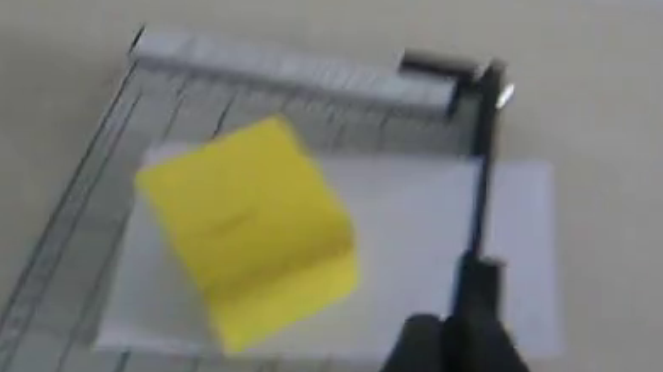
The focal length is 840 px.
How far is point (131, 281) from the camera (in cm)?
35.4
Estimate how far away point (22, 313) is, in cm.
34.3
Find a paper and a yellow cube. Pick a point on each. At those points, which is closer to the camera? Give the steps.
Paper: pixel (408, 202), depth ≈ 38.7 cm
Yellow cube: pixel (257, 226), depth ≈ 30.8 cm
Comparison: 30.8 < 38.7
Closer: yellow cube
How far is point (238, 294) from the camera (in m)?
0.293
